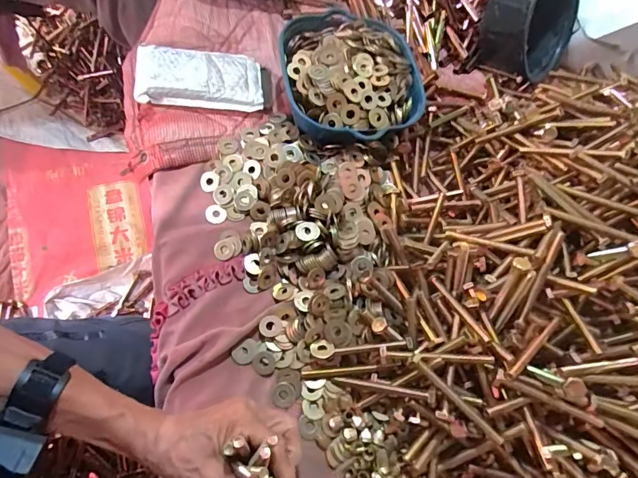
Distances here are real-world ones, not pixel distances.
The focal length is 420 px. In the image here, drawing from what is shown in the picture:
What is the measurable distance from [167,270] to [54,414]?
0.182 meters

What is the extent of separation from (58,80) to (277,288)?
888 millimetres

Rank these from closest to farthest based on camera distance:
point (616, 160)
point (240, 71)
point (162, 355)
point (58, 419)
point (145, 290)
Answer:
point (58, 419) → point (162, 355) → point (616, 160) → point (240, 71) → point (145, 290)

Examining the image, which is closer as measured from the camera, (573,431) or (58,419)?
(58,419)

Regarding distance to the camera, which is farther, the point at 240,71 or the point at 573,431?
the point at 240,71

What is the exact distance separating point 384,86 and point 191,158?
0.262 meters

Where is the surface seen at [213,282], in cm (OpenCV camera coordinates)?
(-11.9, 4.9, 46.5)

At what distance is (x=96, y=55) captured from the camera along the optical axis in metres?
0.984

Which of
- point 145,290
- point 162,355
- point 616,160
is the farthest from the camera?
point 145,290

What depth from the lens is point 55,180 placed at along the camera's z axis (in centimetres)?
91.9

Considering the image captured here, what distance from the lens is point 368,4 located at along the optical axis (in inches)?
28.04

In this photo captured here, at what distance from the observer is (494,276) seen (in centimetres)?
47.1

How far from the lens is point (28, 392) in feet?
1.081

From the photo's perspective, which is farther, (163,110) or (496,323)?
(163,110)

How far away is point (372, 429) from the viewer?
1.448ft

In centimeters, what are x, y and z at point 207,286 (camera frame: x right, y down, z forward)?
(-12.6, 5.4, 46.4)

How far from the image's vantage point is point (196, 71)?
53.8cm

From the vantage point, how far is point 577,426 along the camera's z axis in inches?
17.42

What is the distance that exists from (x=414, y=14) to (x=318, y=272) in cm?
48.3

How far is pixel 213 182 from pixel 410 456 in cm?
36.8

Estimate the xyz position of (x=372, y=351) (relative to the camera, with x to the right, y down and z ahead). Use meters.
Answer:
(0.055, 0.119, 0.455)

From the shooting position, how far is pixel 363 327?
46.2 cm

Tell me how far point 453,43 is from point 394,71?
205 millimetres
